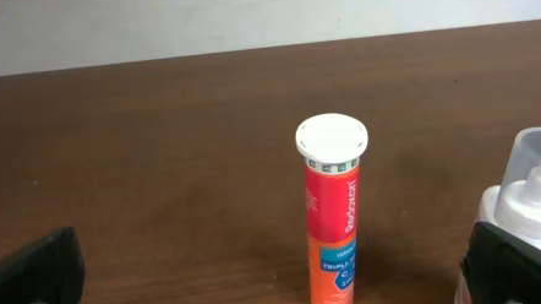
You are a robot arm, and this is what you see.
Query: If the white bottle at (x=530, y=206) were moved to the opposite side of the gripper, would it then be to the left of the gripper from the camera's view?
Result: yes
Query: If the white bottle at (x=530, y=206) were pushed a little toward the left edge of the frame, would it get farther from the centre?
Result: no
